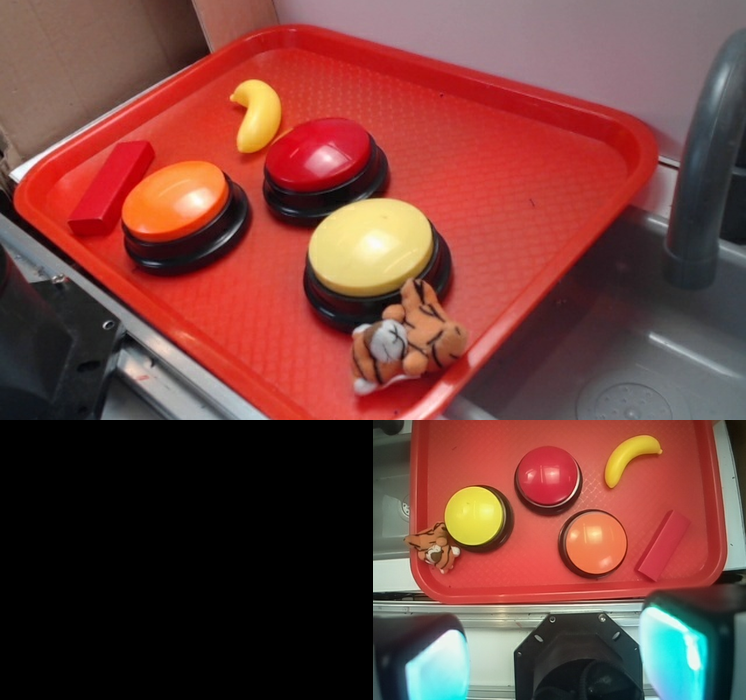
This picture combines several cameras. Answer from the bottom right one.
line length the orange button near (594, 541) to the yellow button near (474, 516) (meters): 0.15
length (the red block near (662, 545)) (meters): 0.09
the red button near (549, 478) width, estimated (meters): 0.08
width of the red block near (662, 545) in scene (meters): 0.03
